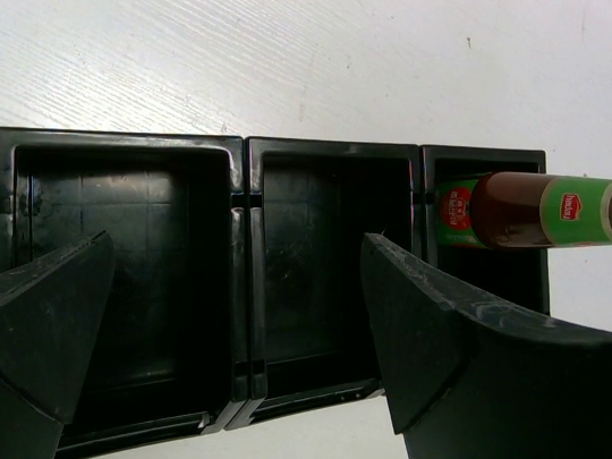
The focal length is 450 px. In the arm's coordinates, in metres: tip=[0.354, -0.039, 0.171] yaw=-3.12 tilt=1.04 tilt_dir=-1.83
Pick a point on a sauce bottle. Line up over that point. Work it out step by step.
Sauce bottle: at (502, 210)
Going straight down, the gripper lands at: (145, 236)
Offset right in the image ≈ 0.195 m
Offset up in the image ≈ 0.016 m
Image right, in the arm's axes = (cos(yaw), sin(yaw)) = (cos(-3.12), sin(-3.12)) = (-1.000, -0.022)
Image up, in the arm's axes = (-sin(yaw), cos(yaw)) = (0.022, -1.000)
Move = offset right * image right + offset up * image up = 0.195 * (-1.000, -0.022) + 0.016 * (0.022, -1.000) = (-0.195, -0.020) m
New position = tip + move = (0.354, -0.039) + (-0.195, -0.020) = (0.159, -0.059) m
Length of the move = sqrt((-0.195)^2 + (-0.020)^2) = 0.196 m
Already lined up (within 0.02 m)? 0.196 >= 0.02, so no
